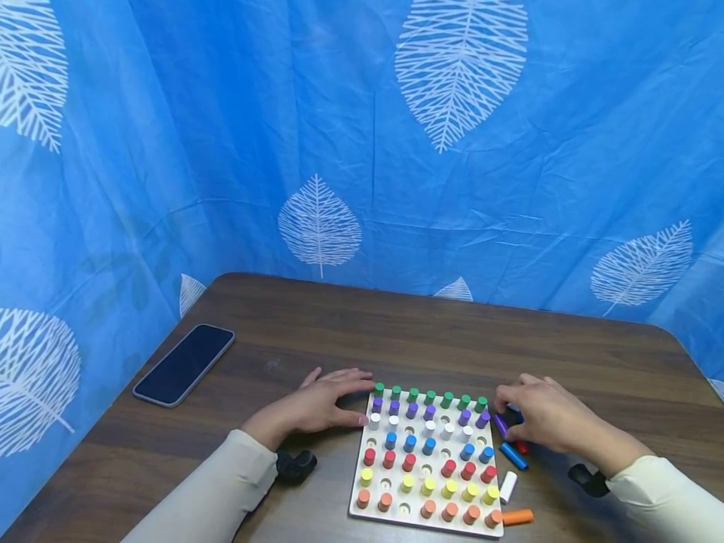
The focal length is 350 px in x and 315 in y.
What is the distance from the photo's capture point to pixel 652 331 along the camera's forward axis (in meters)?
0.723

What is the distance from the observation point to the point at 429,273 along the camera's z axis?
2.404 feet

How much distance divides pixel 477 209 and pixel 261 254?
456 millimetres

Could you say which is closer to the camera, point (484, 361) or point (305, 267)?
point (484, 361)

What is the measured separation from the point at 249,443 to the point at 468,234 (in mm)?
504

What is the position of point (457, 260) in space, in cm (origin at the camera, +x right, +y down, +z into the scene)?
(19.3, -2.6, 70.3)

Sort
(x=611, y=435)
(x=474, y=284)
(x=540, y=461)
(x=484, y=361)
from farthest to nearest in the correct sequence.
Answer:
(x=474, y=284)
(x=484, y=361)
(x=540, y=461)
(x=611, y=435)

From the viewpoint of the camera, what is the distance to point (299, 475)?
1.486 ft

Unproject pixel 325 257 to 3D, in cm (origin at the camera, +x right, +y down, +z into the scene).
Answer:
(-7.5, -3.3, 73.9)

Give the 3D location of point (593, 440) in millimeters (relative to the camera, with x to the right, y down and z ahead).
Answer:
(265, 215, 391)

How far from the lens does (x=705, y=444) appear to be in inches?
20.92

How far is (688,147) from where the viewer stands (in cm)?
49.3

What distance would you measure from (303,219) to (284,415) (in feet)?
1.252

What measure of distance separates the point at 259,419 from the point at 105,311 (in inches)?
11.12

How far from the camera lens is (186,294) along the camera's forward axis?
0.707 metres

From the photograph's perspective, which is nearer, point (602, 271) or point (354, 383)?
point (354, 383)

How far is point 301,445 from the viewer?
1.633 feet

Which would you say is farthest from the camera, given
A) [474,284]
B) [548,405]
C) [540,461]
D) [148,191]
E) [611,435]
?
[474,284]

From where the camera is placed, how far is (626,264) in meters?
0.641

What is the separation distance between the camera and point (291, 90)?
1.689ft

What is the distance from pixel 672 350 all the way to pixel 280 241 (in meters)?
0.827

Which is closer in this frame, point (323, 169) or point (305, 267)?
point (323, 169)

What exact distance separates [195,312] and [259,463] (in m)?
0.400
